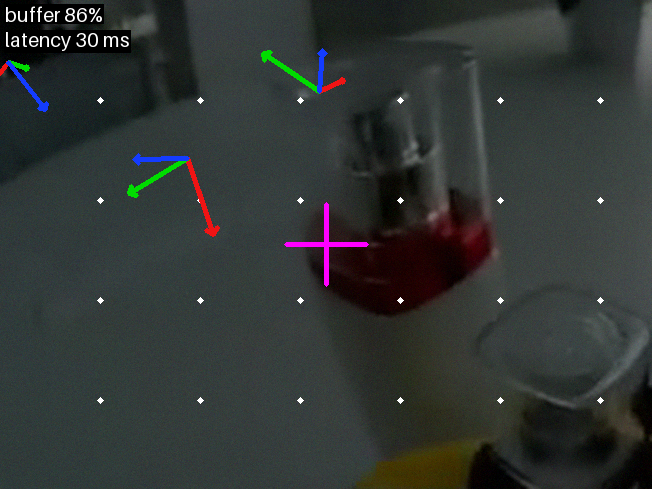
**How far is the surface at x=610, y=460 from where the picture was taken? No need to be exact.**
84 mm

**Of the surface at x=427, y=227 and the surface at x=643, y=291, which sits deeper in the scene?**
the surface at x=643, y=291

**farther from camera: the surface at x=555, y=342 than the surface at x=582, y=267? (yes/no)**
no

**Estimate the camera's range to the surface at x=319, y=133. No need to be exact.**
107 mm

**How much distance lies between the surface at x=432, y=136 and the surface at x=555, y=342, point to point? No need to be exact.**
48 mm

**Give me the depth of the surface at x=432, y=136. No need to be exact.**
106 mm

